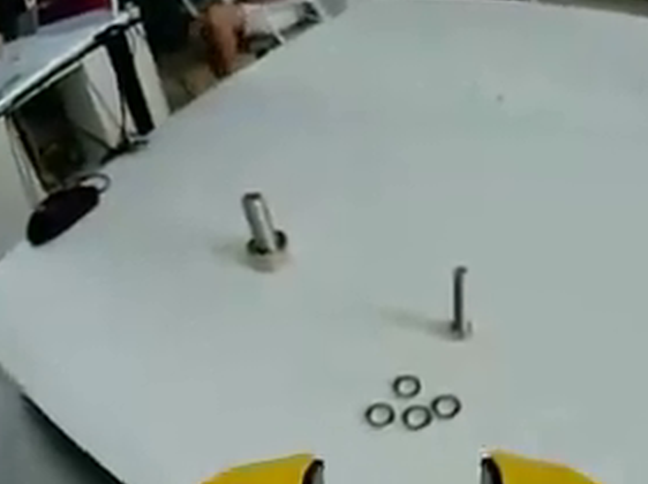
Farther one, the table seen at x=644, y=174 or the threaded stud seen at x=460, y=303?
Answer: table
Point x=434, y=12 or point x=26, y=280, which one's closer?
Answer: point x=26, y=280
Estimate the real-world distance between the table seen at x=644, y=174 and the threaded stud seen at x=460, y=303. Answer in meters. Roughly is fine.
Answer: 0.29
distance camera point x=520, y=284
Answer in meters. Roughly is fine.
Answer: 0.35
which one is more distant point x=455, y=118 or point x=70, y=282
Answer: point x=455, y=118
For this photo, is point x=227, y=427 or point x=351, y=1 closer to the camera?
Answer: point x=227, y=427
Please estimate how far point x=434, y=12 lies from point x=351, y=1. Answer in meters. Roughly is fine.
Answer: 2.73
